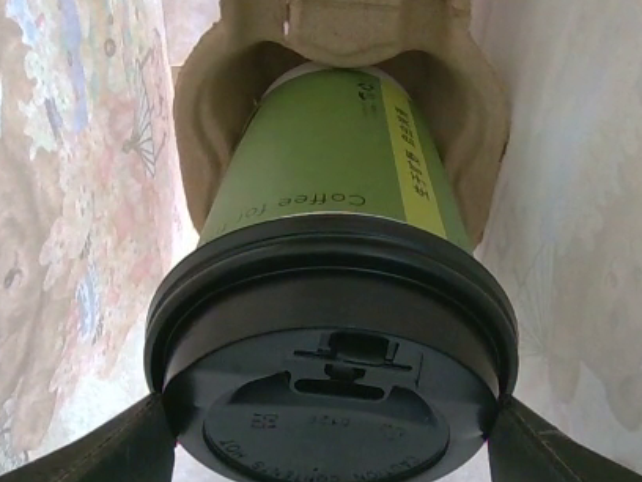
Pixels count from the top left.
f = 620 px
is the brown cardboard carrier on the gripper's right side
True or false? true
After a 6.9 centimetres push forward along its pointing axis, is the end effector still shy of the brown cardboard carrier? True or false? true
